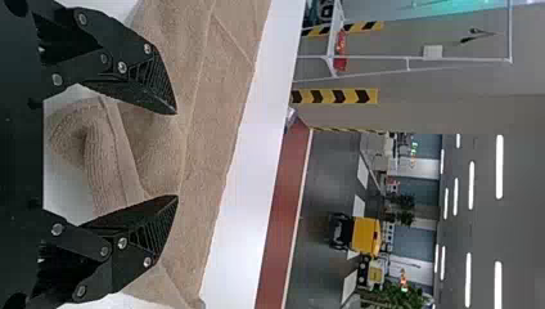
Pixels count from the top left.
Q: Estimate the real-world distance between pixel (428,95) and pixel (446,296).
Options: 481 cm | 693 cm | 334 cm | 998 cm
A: 998 cm
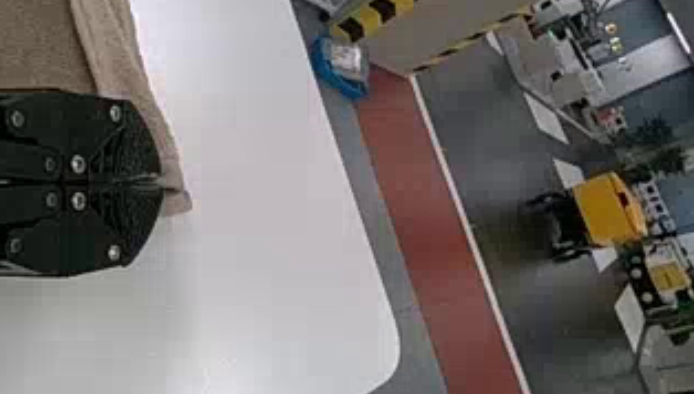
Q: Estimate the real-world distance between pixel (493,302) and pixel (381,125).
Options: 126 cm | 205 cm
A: 126 cm
